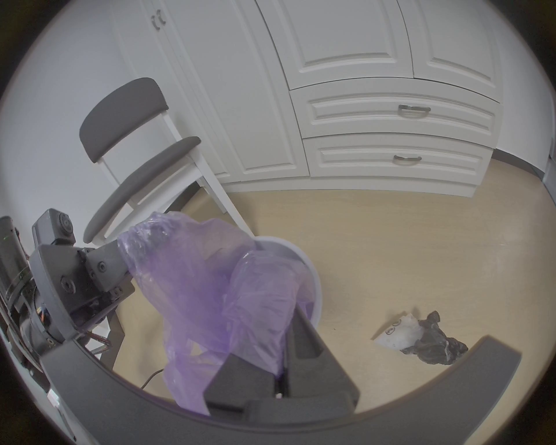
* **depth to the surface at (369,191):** 59.8 centimetres.
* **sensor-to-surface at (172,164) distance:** 27.0 centimetres.
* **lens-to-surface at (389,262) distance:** 38.5 centimetres.
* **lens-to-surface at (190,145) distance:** 27.7 centimetres.
